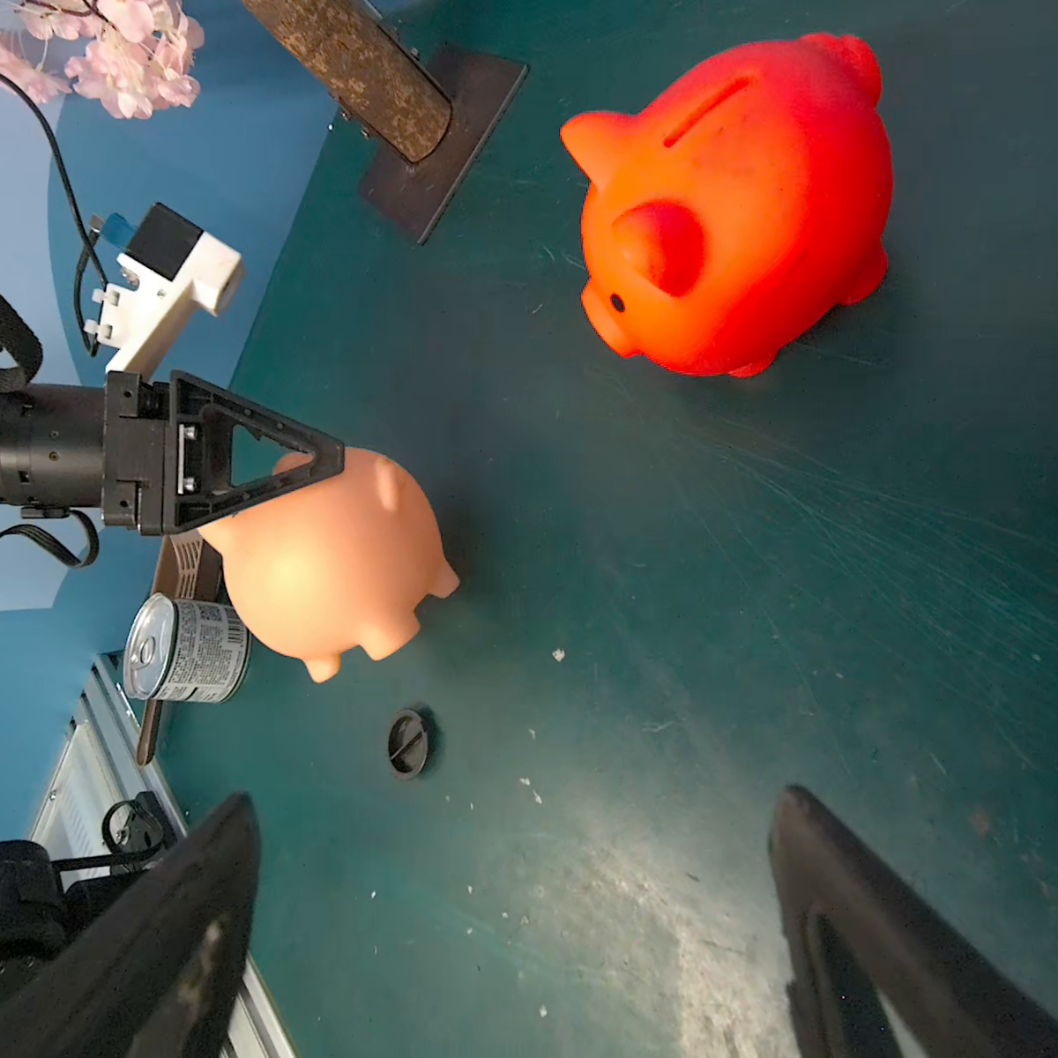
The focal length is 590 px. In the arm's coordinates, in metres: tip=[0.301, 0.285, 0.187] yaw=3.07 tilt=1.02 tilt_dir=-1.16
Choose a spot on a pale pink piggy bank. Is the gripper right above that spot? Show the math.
Pale pink piggy bank: at (332, 556)
Going straight down, the gripper lands at: (785, 803)
Gap right in the picture ≈ -0.162 m
Gap up in the picture ≈ 0.098 m
Picture right, in the arm's axes = (cos(yaw), sin(yaw)) = (cos(3.07), sin(3.07)) = (-0.997, 0.072)
Picture up, in the arm's axes = (-sin(yaw), cos(yaw)) = (-0.072, -0.997)
Move = gap right × picture right + gap up × picture up = -0.162 × (-0.997, 0.072) + 0.098 × (-0.072, -0.997) = (0.154, -0.109) m
Target = tip + move = (0.301, 0.285) + (0.154, -0.109) = (0.455, 0.176) m
Distance to move = √(0.154² + (-0.109)²) = 0.189 m
Lined up (within 0.02 m)? 0.189 ≥ 0.02, so no
